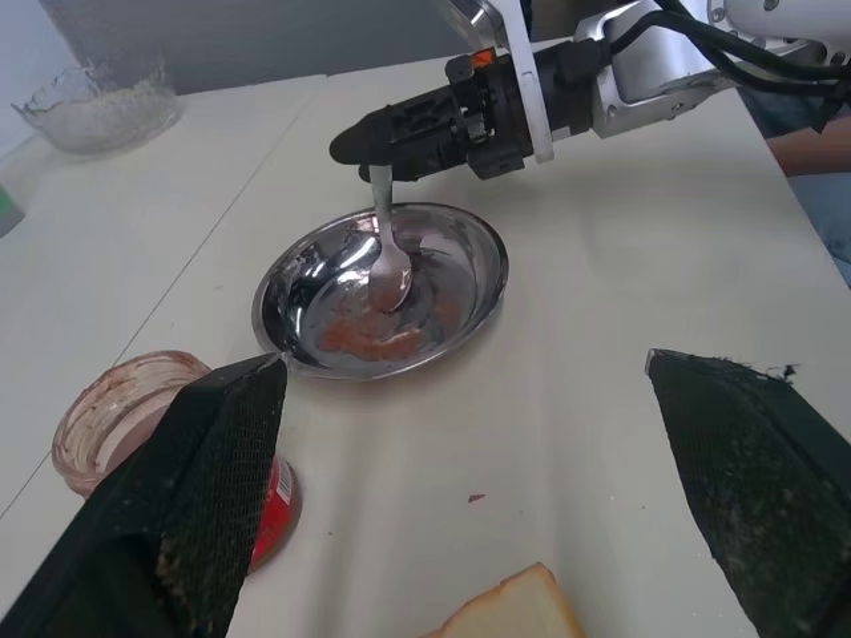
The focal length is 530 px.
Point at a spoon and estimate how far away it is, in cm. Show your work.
Location: (387, 257)
Edges: (390, 169), (390, 311)
Span in the image = 311 - 169 = 142 px
Real span ≈ 7.7 cm
Distance = focal length * real span / span in the image = 530 * 7.7 / 142 = 28.7 cm
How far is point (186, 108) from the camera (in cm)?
62.4
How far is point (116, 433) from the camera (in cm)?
16.9
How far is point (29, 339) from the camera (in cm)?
34.9
